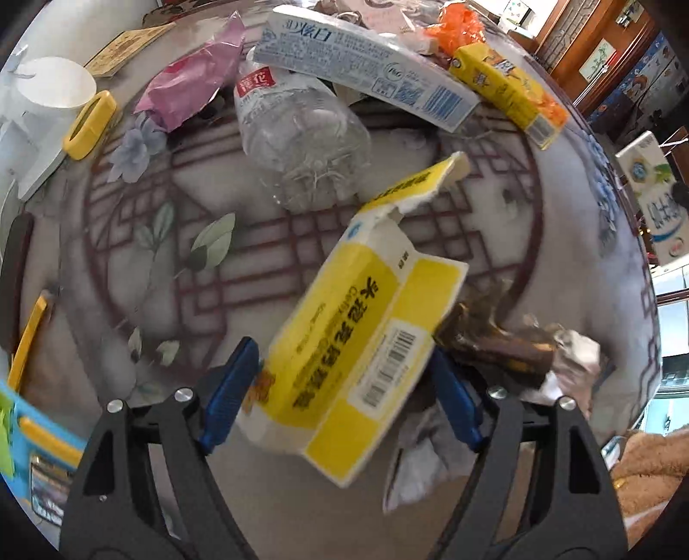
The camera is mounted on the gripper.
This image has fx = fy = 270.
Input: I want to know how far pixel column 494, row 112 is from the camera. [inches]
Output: Looks like 7.9 in.
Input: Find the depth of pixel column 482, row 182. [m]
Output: It's roughly 0.174 m from the lens.
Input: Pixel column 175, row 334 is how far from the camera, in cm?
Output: Around 13.3 cm.
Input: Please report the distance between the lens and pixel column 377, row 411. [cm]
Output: Estimated at 9.7 cm.
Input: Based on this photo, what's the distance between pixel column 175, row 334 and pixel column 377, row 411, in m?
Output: They're about 0.122 m apart.
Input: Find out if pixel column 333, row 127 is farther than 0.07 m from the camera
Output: Yes
